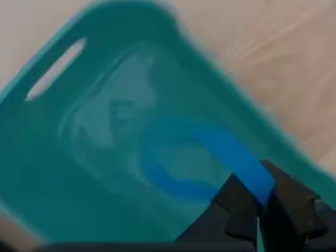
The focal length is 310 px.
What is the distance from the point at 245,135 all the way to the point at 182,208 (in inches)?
2.31

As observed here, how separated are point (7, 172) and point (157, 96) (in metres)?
0.079

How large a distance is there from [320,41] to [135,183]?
13.9 centimetres

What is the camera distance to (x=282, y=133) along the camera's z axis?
0.610 feet

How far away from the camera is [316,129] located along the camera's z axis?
18.5 centimetres

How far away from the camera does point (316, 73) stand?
0.586ft

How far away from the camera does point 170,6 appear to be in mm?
175

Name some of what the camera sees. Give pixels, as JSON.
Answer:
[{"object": "blue rubber band", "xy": [193, 161]}]

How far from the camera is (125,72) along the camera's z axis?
0.578 feet

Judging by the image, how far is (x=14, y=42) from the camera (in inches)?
7.09

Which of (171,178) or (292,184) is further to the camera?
(171,178)

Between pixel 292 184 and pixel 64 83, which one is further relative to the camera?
pixel 64 83

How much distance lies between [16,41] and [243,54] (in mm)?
122

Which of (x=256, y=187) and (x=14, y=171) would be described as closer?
(x=256, y=187)

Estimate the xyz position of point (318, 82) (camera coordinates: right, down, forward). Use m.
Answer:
(0.092, -0.027, 0.180)

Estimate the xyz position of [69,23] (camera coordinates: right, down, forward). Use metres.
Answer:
(-0.034, -0.036, 0.117)

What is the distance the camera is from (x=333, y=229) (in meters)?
0.056

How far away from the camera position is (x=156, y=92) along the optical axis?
0.179m
